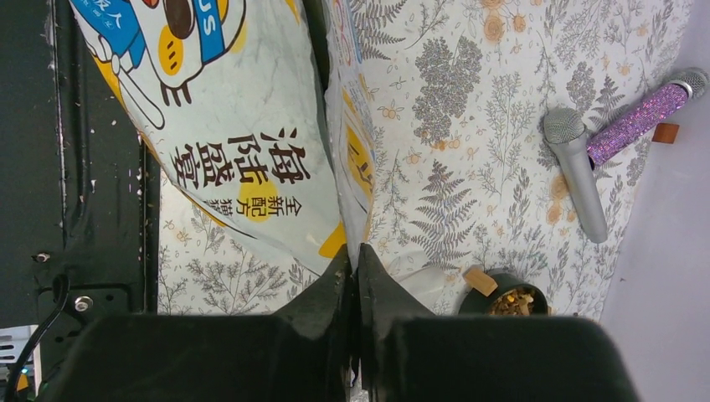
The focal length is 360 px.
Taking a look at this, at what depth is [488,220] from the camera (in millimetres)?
497

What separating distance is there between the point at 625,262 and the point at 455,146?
432 millimetres

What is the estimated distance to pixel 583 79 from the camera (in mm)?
499

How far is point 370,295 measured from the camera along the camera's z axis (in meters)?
0.089

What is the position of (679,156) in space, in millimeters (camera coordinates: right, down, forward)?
(508, -77, 567)

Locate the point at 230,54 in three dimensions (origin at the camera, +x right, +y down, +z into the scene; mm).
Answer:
(-53, -63, 149)

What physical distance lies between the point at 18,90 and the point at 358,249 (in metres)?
0.332

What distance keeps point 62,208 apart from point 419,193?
0.363m

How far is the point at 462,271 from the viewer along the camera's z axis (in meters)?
0.502

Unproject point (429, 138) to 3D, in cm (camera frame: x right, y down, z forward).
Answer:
(8.4, -7.9, 43.4)

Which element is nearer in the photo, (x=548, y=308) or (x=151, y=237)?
(x=151, y=237)

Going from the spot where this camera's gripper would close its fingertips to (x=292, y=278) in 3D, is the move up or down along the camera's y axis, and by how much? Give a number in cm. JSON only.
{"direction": "down", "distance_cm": 6.6}

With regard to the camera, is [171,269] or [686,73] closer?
[171,269]

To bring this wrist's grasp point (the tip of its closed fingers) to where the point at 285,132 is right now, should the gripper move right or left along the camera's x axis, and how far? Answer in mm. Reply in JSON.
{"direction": "left", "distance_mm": 29}

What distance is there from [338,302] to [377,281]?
0.64 inches

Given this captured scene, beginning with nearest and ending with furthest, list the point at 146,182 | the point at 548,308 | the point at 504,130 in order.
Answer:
the point at 146,182 → the point at 504,130 → the point at 548,308

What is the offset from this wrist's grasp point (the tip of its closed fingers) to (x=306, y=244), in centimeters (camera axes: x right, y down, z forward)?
(-2.3, -0.1, 1.6)

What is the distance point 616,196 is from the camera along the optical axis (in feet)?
1.910

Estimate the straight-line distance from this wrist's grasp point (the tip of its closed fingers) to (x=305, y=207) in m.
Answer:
0.030

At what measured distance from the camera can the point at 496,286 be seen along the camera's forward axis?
46.4cm

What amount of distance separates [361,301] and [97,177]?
33.6cm

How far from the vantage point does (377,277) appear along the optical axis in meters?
0.101

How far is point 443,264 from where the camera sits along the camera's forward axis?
1.598ft

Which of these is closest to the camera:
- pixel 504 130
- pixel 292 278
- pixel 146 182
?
pixel 146 182

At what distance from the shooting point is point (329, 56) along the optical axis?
12.7 cm

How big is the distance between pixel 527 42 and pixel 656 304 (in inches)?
18.98

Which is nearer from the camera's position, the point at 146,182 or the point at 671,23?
the point at 146,182
